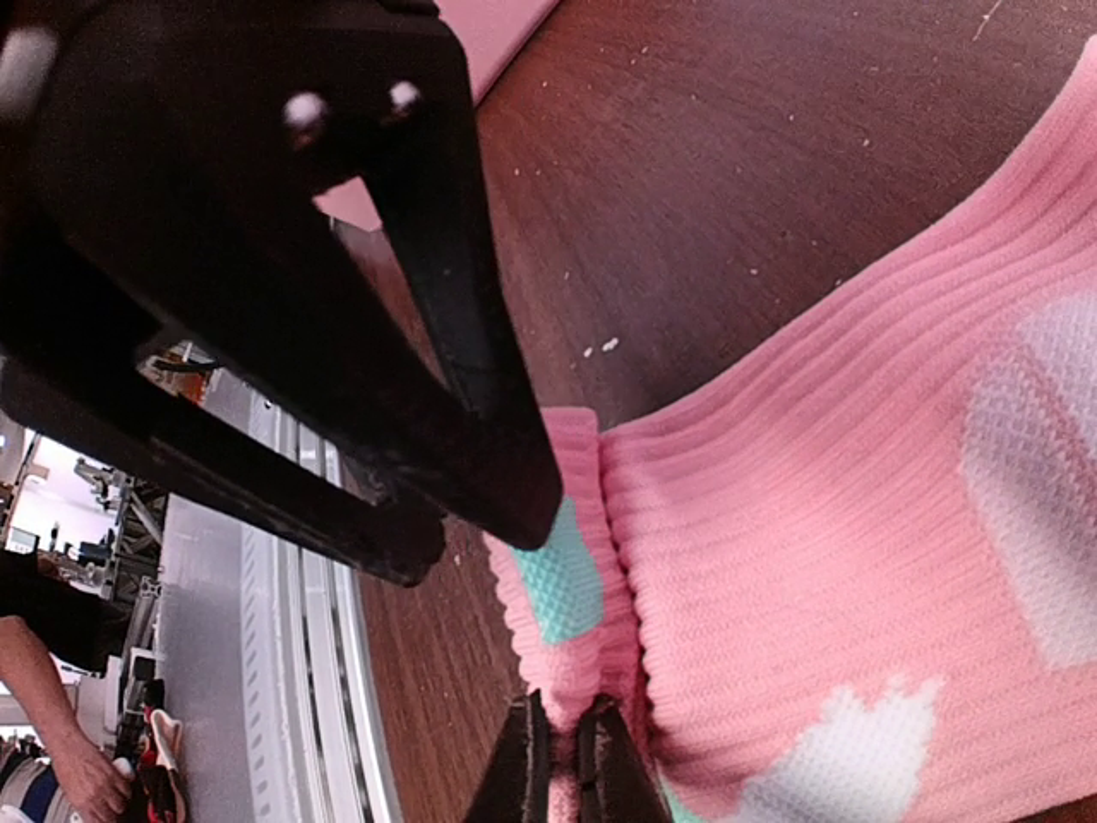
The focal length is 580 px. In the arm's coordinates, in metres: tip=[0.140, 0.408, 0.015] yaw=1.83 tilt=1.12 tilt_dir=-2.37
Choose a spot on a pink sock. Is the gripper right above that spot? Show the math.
Pink sock: at (851, 544)
Going straight down, the gripper lands at: (605, 716)
Offset right in the image ≈ 0.052 m
Offset up in the image ≈ 0.023 m
Image right, in the arm's axes = (cos(yaw), sin(yaw)) = (cos(1.83), sin(1.83)) = (-0.256, 0.967)
Image up, in the arm's axes = (-sin(yaw), cos(yaw)) = (-0.967, -0.256)
Move = offset right · image right + offset up · image up = 0.052 · (-0.256, 0.967) + 0.023 · (-0.967, -0.256) = (-0.036, 0.044) m
Goal = tip + move = (0.140, 0.408) + (-0.036, 0.044) = (0.104, 0.452) m
Distance to move = √((-0.036)² + 0.044²) = 0.057 m
Lined up (within 0.02 m)? 0.057 ≥ 0.02, so no
